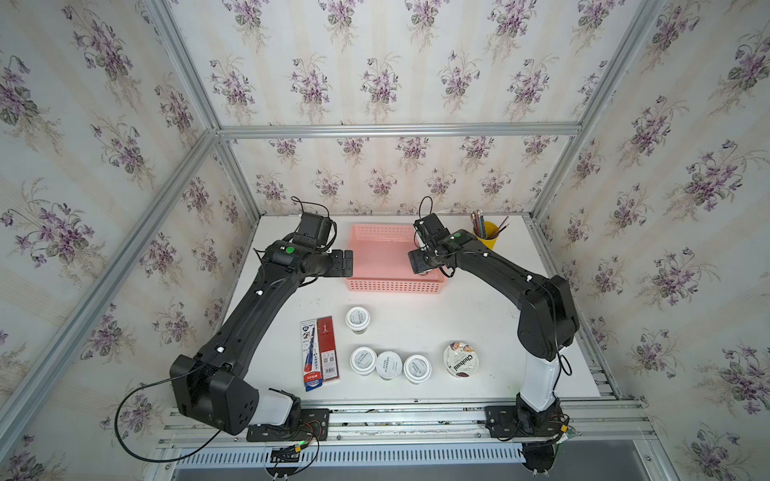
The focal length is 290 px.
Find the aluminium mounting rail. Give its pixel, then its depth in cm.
(413, 425), 76.0 cm
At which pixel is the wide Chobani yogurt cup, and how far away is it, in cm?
(461, 359), 80.8 cm
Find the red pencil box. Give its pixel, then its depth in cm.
(329, 358), 84.3 cm
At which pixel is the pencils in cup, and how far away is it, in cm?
(477, 218), 99.8 cm
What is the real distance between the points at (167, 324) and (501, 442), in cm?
89.6
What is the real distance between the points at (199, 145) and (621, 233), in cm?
126.7
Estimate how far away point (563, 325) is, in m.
0.517
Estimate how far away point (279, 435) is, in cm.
67.7
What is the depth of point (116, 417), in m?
0.361
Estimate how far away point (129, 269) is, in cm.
61.0
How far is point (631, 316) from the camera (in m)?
0.808
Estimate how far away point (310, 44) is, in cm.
80.1
